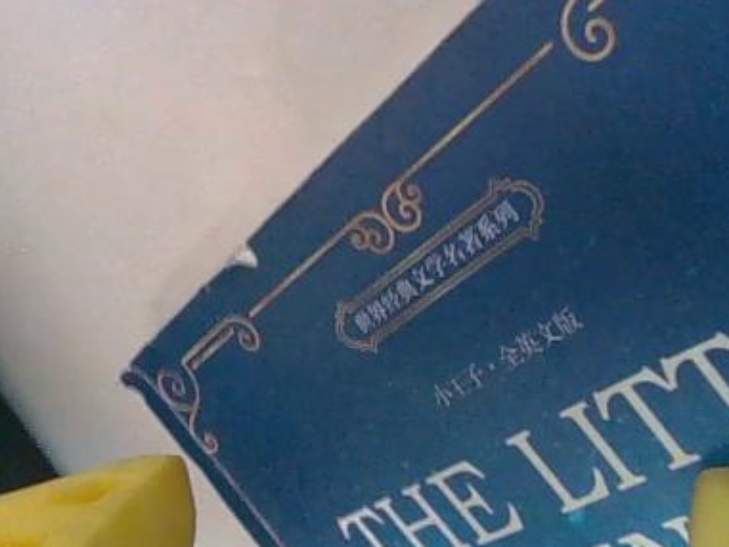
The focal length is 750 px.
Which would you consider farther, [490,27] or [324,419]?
[324,419]

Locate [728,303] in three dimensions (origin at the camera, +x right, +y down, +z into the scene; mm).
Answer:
(40, 3, 80)

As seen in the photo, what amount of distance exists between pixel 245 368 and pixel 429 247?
0.044 meters

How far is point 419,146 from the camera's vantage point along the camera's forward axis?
0.306 feet

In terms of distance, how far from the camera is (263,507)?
14.0 cm

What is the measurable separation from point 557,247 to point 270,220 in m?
0.044

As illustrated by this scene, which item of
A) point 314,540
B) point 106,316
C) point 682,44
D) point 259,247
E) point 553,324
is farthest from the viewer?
point 106,316

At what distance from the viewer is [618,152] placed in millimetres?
80

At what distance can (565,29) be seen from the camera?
0.078 meters

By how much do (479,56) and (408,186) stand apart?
2.0 centimetres

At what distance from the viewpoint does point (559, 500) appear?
103mm

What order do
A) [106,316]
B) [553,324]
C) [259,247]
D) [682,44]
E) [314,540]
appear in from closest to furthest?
[682,44], [553,324], [259,247], [314,540], [106,316]

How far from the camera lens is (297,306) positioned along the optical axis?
0.378 ft

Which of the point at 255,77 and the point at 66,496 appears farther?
the point at 255,77

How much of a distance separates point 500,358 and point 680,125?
1.53 inches

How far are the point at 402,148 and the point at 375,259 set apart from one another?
0.017 meters

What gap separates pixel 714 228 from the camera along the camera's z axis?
0.253ft

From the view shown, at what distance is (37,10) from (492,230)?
93 millimetres

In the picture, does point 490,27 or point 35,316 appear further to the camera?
point 35,316

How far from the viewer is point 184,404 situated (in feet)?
0.459

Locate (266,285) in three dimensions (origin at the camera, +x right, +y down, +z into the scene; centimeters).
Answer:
(-1.5, 0.2, 11.7)

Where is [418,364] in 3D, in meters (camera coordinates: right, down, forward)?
(0.008, 0.013, 0.107)

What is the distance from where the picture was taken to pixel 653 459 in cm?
9.2
